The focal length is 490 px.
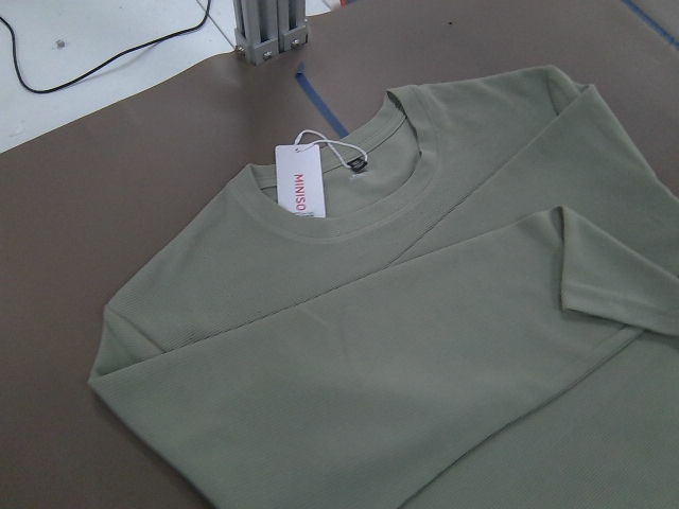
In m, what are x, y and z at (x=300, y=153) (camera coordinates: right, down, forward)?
(-0.036, -0.096, 0.454)

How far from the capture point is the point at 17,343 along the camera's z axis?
0.369 meters

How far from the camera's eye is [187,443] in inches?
13.80

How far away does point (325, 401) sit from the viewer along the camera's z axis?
1.206 ft

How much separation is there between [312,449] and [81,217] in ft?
0.877

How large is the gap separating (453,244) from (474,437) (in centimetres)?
15.8

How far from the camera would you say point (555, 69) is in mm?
514

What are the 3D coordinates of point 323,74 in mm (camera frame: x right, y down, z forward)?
(-17, -183, 495)

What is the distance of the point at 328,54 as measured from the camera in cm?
50.5

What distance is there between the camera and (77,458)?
0.342 meters

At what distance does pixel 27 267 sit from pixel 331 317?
24.6 centimetres

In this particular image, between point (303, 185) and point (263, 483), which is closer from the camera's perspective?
point (263, 483)

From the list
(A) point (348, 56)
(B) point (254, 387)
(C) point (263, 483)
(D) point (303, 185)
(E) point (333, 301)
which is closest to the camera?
(C) point (263, 483)

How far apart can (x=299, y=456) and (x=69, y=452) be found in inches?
6.32

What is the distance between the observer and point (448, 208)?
0.445m

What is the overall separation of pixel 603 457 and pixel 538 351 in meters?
0.087

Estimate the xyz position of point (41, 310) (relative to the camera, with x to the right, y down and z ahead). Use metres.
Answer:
(-0.230, 0.041, 0.380)

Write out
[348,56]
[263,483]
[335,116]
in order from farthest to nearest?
1. [348,56]
2. [335,116]
3. [263,483]

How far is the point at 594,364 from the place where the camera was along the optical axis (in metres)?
0.392

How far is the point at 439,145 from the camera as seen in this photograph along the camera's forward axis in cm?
47.1

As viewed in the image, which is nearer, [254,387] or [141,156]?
[254,387]

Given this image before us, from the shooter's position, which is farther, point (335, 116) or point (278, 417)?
point (335, 116)

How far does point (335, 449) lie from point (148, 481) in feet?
0.431
